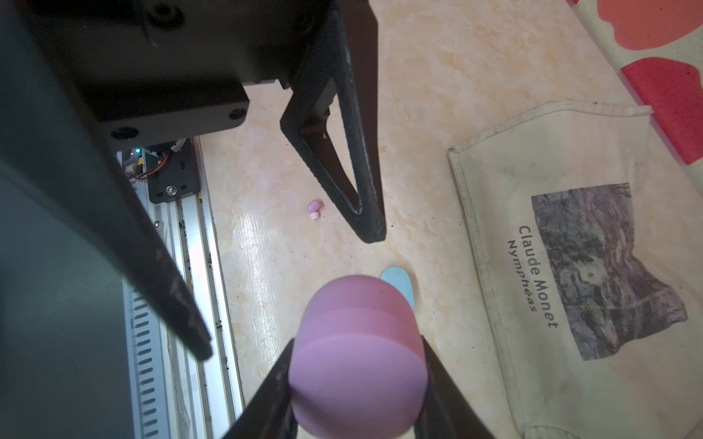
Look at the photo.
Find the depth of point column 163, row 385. ~0.309 meters.
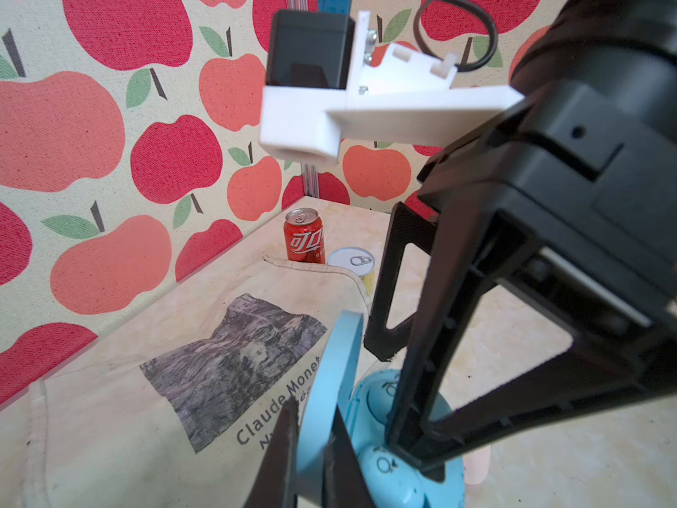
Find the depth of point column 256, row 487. ~0.061 meters.
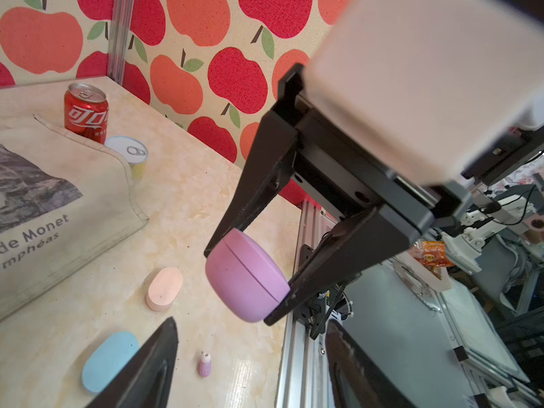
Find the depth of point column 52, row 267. ~0.271 meters.
